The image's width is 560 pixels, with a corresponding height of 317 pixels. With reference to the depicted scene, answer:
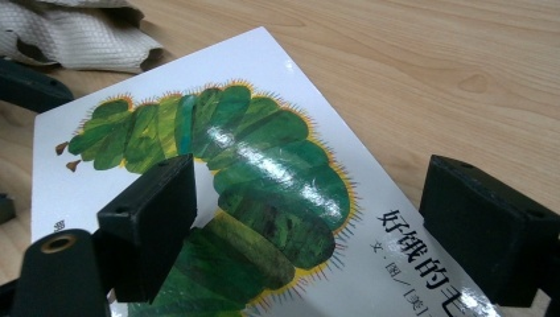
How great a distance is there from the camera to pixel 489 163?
116 millimetres

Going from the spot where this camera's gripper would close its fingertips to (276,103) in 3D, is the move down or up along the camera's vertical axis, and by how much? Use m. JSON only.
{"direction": "up", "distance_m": 0.030}

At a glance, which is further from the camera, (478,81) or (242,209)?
(478,81)

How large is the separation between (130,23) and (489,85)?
219 mm

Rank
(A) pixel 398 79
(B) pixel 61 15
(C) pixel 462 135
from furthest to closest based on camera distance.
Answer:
(B) pixel 61 15, (A) pixel 398 79, (C) pixel 462 135

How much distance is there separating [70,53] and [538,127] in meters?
0.255

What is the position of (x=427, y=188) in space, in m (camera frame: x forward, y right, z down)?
(0.089, 0.046, 0.009)

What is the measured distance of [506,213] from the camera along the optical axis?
0.061 metres

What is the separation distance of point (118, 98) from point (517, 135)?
0.597 feet

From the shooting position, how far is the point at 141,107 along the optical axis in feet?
0.432

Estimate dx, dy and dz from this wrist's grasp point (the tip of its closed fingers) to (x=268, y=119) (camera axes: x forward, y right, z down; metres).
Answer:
(0.003, -0.013, -0.022)

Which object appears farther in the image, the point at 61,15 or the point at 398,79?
the point at 61,15

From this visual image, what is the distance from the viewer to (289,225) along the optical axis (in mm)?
91

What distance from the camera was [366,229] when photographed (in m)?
0.089

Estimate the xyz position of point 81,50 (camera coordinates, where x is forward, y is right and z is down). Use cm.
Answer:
(17.3, -12.0, -6.5)

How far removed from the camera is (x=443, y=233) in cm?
8.2

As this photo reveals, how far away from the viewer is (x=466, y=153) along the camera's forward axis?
0.392 ft

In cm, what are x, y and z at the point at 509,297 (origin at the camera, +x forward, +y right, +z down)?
(6.3, 5.1, 3.1)

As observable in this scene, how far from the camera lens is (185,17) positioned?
0.209 m

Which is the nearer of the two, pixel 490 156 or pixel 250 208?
pixel 250 208

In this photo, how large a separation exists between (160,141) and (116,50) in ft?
0.288

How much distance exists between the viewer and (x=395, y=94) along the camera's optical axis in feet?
0.468

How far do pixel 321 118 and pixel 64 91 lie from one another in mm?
136

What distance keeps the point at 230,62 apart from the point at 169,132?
0.052m

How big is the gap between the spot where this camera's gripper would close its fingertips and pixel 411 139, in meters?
0.054

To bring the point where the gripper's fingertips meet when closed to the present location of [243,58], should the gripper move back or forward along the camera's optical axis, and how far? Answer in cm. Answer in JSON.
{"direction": "forward", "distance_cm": 3.5}

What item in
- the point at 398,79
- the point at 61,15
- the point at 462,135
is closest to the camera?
the point at 462,135
